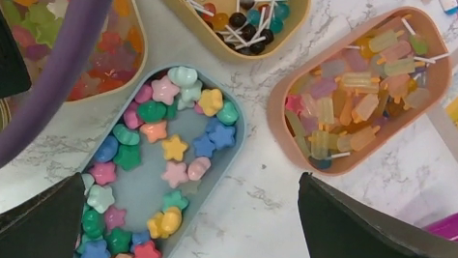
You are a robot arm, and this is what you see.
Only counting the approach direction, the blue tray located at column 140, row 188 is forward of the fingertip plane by ten centimetres.
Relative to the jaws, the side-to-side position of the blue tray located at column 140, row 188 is five centimetres left.
